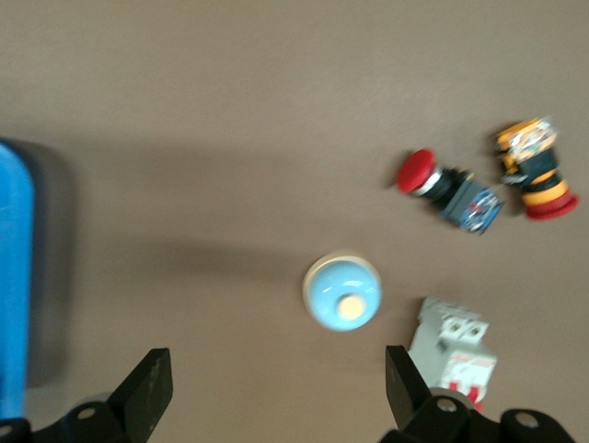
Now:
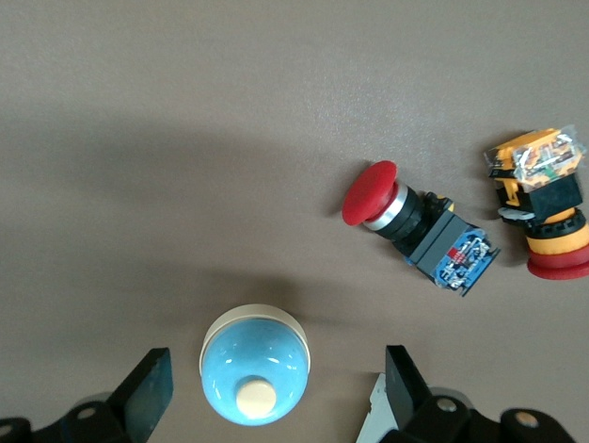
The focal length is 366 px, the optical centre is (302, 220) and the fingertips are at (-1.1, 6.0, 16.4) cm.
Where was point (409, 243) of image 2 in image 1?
[442, 202]
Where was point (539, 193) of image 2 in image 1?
[527, 163]
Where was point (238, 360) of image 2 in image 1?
[335, 286]
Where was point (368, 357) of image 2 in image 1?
[417, 286]
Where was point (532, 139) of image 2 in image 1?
[521, 127]
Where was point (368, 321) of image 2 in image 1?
[416, 260]
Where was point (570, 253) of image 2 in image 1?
[552, 201]
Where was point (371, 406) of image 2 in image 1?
[419, 322]
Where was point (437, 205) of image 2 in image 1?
[460, 176]
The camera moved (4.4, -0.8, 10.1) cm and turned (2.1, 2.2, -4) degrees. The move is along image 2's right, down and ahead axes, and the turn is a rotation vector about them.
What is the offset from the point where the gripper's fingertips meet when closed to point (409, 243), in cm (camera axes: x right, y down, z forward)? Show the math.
In image 1: (442, 202)
Lens distortion: small
Without the rotation = (442, 202) rotated by (-2.1, -2.2, 4) degrees = (426, 225)
Parallax in y = 225 - 243 = -18 px
Pixels from centre = 225 - 220 = 5 px
Depth = (focal length * move down - pixels from centre * move ahead) / parallax = (366 * (-0.8) - 5 * 10.1) / (-18) = (-292.8 - 50.5) / (-18) = -343.3 / (-18) = 19.1 cm
Right of the camera = (x - centre x) * depth / focal length = (409 - 302) * 19.1 / 366 = 5.6 cm
Down from the camera = (y - centre y) * depth / focal length = (243 - 220) * 19.1 / 366 = 1.2 cm
From the fingertips = (right, down, depth) - fingertips = (5.6, 1.2, 19.1) - (-1.1, 6.0, 16.4) = (6.7, -4.8, 2.7) cm
Would the fingertips close on that exact spot? no
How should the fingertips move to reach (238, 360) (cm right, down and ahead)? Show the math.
In image 1: (335, 286)
Lens distortion: small
Without the rotation = (335, 286) rotated by (-2.1, -2.2, 4) degrees = (316, 301)
Parallax in x = 316 - 238 = 78 px
Pixels from centre = 316 - 302 = 14 px
Depth = (focal length * move right - pixels from centre * move ahead) / parallax = (366 * 4.4 - 14 * 10.1) / 78 = (1610.4 - 141.4) / 78 = 1469 / 78 = 18.8 cm
Right of the camera = (x - centre x) * depth / focal length = (238 - 302) * 18.8 / 366 = -3.3 cm
Down from the camera = (y - centre y) * depth / focal length = (360 - 220) * 18.8 / 366 = 7.2 cm
From the fingertips = (right, down, depth) - fingertips = (-3.3, 7.2, 18.8) - (-1.1, 6.0, 16.4) = (-2.2, 1.2, 2.4) cm
Would the fingertips close on that exact spot? no
